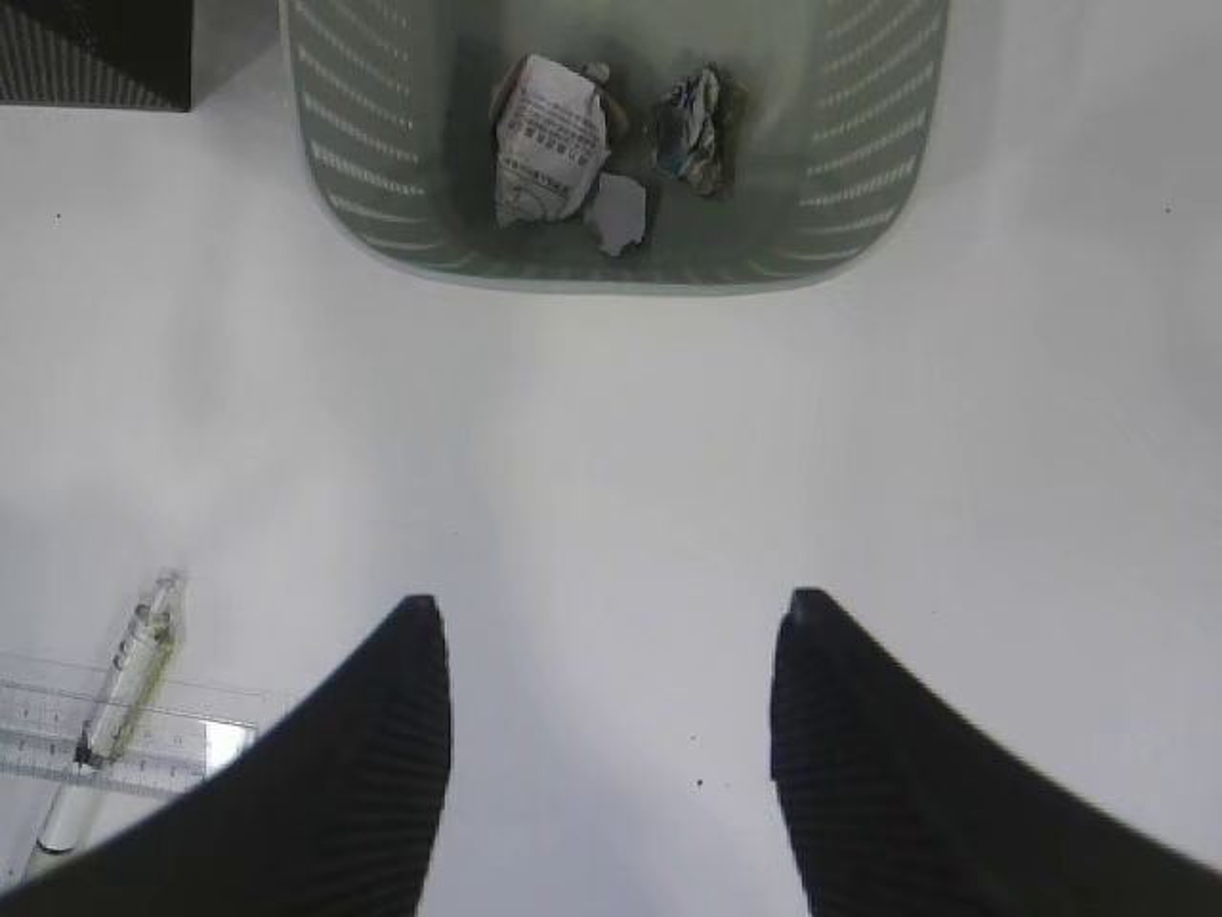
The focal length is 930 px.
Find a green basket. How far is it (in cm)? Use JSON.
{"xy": [396, 77], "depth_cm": 28.8}
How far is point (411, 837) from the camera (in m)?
0.100
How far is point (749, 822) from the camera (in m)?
0.318
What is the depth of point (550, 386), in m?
0.311
